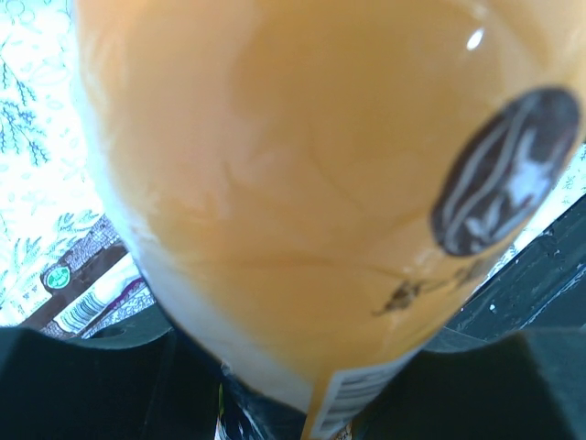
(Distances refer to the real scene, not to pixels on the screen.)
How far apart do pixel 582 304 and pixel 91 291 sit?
48.1cm

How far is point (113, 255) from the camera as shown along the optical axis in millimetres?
256

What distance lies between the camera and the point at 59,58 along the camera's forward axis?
246 mm

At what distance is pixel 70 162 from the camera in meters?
0.26

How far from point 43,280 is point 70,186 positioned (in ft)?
0.23

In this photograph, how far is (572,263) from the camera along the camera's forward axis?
377mm

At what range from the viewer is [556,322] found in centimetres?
38.0

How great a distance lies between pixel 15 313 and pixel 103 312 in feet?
0.18

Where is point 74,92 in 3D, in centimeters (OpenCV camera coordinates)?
(-14.9, -9.2, 25.0)

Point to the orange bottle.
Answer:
(302,183)

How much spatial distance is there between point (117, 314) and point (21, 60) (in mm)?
189

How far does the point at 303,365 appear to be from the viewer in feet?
0.16

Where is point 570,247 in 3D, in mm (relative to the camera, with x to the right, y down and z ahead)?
(301, 25, 374)

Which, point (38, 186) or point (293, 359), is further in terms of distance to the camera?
point (38, 186)

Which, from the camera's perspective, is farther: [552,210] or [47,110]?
[552,210]

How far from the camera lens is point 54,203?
0.842ft

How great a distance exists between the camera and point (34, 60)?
0.24m

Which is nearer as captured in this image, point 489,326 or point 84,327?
point 84,327
